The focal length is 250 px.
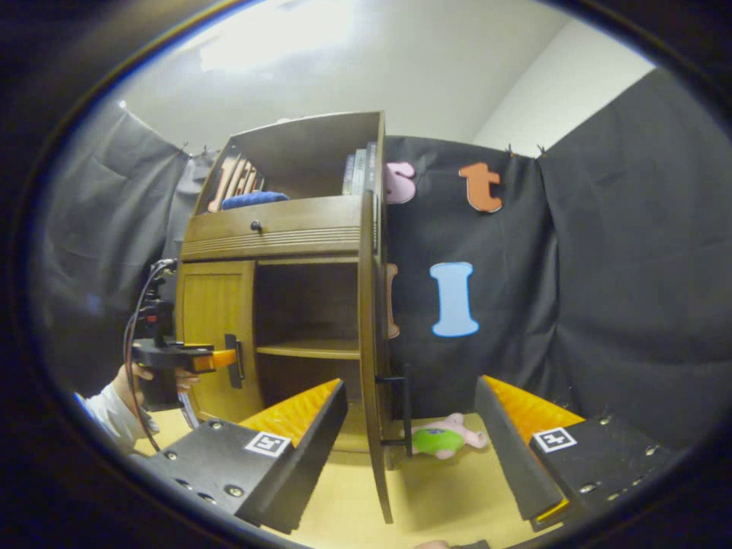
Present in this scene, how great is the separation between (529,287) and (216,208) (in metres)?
1.11

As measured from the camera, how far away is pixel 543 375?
24.55 inches

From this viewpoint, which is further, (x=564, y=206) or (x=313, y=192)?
(x=313, y=192)

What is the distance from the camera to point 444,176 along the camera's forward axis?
850mm

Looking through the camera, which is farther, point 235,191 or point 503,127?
point 503,127

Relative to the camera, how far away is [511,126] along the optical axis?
1.12m

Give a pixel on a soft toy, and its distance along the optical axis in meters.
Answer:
[446,438], 0.458 meters

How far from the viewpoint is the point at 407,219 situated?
32.90 inches

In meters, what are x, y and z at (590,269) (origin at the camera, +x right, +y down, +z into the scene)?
(0.668, -0.023, 0.506)

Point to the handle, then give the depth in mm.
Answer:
(232, 360), 395 mm

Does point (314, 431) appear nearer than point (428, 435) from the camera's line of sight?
Yes

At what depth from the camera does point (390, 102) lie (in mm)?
1464

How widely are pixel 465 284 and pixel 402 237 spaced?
0.28 m

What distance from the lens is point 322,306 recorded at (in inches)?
29.83

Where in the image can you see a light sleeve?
[107,415]

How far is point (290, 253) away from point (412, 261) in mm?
463

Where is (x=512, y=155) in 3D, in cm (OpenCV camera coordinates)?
(60.9, -60.6, 81.2)

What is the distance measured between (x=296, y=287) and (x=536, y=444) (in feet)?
2.53

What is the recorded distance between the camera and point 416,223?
0.83 meters

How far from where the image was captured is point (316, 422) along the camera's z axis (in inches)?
3.61
